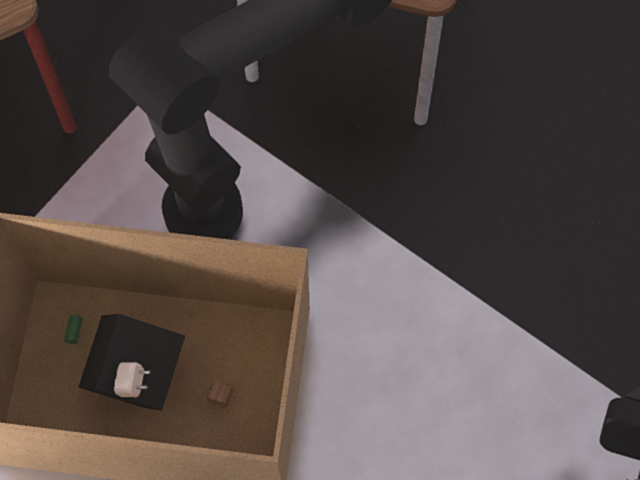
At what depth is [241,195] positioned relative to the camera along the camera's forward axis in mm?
1813

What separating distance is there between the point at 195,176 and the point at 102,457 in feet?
1.18

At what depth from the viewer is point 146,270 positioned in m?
1.67

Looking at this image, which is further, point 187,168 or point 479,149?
point 479,149

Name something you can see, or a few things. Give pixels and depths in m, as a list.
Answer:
- box (132,348): 1.598 m
- cylinder (73,329): 1.716 m

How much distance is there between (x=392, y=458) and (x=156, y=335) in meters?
0.34

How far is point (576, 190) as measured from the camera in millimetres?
2718

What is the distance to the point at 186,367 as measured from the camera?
1.72 meters

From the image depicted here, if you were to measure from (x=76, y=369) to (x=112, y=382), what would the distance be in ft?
0.48

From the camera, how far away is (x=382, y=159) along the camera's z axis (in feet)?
9.01

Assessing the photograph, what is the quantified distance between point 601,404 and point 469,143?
45.11 inches

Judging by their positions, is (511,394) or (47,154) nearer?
(511,394)

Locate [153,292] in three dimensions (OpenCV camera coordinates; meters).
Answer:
(-0.225, 0.071, 1.746)

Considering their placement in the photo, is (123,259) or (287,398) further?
(123,259)

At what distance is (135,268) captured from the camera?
1.67 m

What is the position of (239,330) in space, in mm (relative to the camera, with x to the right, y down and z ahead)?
(-108, 121, 1734)

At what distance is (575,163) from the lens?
8.995 feet

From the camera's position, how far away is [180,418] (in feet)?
5.54
